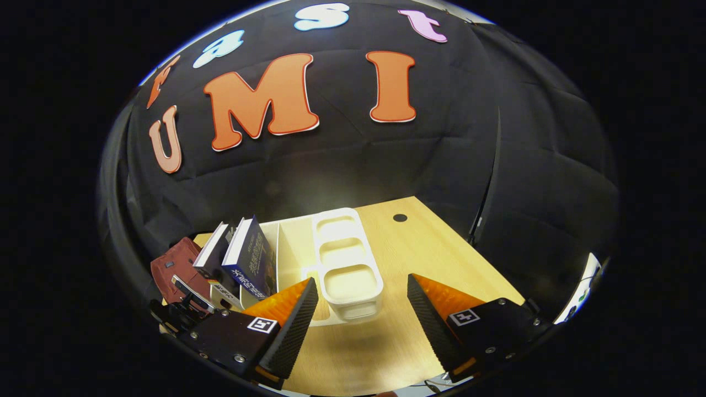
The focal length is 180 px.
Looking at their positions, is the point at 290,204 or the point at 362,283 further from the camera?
the point at 290,204

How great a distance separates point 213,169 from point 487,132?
42.39 inches

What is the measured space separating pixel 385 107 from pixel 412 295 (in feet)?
1.753

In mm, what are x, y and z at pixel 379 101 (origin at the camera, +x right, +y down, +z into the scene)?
(77, -343, 441)

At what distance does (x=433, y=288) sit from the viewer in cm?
10.6

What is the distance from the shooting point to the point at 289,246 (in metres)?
0.410

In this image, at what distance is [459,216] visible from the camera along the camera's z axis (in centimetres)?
77.5

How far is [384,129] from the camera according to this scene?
0.505m

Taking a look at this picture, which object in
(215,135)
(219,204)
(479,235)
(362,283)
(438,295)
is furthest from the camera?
(479,235)

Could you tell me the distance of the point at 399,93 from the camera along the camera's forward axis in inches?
17.01

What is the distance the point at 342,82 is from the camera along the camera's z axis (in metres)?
0.387

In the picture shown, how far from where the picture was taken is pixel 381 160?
1.907 feet

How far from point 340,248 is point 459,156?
624 millimetres

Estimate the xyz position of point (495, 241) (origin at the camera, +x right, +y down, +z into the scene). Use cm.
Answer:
(75.5, 23.2, 69.4)

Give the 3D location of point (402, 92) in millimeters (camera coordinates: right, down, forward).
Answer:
(153, -390, 431)

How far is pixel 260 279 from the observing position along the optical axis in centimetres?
24.0

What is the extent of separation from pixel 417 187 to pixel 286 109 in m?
0.579

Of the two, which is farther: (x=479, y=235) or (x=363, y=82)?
(x=479, y=235)

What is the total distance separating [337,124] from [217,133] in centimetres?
37.9

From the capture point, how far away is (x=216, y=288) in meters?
0.201

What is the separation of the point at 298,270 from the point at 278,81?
599mm

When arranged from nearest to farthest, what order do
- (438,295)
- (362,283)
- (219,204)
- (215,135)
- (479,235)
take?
1. (438,295)
2. (362,283)
3. (215,135)
4. (219,204)
5. (479,235)

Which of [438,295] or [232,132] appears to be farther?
[232,132]
